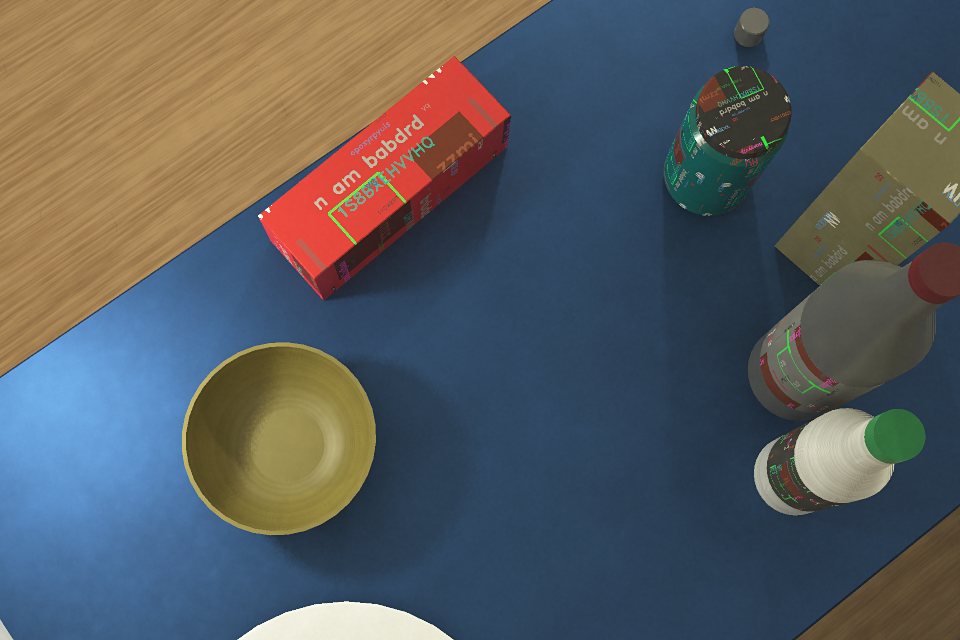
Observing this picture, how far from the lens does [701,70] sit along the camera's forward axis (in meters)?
1.011

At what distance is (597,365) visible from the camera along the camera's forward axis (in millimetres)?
954

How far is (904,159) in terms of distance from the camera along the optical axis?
76.9 centimetres

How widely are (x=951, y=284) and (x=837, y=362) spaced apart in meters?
0.122

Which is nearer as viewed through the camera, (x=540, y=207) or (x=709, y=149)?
(x=709, y=149)

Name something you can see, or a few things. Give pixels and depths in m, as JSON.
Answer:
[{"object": "box", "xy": [387, 177], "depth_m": 0.915}]

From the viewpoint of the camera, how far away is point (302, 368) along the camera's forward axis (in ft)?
3.031

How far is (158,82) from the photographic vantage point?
5.489 ft

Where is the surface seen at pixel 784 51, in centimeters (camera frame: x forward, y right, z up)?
(101.6, 25.1, 22.1)

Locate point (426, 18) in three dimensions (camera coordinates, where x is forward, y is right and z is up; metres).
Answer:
(1.701, -0.074, 0.415)

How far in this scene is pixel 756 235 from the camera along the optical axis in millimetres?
980

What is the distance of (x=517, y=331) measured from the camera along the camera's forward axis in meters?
0.959

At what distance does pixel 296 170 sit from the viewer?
5.408 ft

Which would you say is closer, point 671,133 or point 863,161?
point 863,161

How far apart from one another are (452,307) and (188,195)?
2.570 ft

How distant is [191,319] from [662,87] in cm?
42.1

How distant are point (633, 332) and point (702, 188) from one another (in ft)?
0.405

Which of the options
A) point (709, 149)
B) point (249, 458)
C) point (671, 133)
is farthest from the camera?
point (671, 133)
